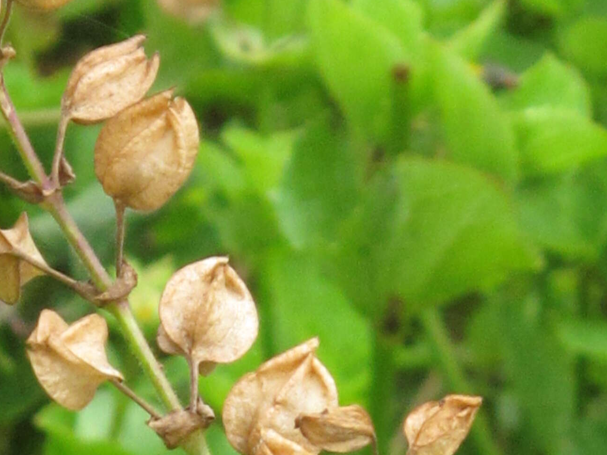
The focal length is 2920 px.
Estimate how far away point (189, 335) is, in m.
0.376
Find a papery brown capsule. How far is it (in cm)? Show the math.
Pixel: (147, 151)
Edges: (118, 204), (178, 95)
Size in pixels = sqrt((178 - 118)^2 + (204 - 95)^2) = 124 px
Actual size: about 1.6 cm
Distance = focal length * actual size / size in pixels = 2920 * 1.6 / 124 = 37.7 cm
